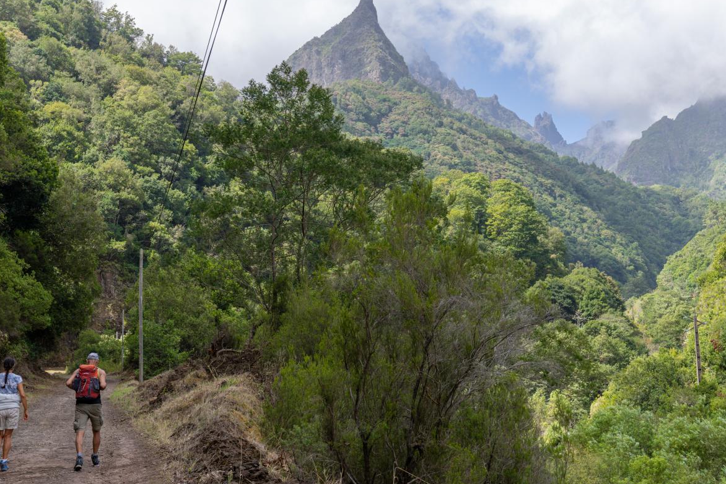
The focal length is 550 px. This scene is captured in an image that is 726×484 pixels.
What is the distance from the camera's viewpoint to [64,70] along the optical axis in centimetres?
6630

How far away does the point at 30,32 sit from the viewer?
243ft

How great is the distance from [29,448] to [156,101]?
58.1m

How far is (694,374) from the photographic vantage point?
41.6 metres

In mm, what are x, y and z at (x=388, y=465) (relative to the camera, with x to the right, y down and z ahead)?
(263, 2293, 5675)

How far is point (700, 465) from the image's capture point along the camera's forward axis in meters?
24.1

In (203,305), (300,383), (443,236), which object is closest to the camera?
(300,383)

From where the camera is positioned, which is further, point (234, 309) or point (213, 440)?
point (234, 309)

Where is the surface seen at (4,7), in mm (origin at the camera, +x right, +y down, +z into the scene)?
(-46525, -30383, 71634)

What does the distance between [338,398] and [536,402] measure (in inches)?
130

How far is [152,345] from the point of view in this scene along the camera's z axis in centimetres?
2682

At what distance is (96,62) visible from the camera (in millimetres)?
68187

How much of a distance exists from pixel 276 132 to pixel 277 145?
1.76 ft

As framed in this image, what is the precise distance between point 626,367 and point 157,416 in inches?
1697

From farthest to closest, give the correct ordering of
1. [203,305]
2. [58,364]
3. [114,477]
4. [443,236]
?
[58,364], [203,305], [443,236], [114,477]

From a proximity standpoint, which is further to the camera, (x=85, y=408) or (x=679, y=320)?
(x=679, y=320)

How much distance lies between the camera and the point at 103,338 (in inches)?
1631

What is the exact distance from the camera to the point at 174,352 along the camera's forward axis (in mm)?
26406

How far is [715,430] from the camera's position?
24.8 meters

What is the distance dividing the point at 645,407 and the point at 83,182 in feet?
153

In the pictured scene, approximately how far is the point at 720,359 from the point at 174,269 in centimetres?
3848

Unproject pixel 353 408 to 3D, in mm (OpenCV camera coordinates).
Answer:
(-101, 1741, 5798)

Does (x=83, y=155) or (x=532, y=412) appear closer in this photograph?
(x=532, y=412)
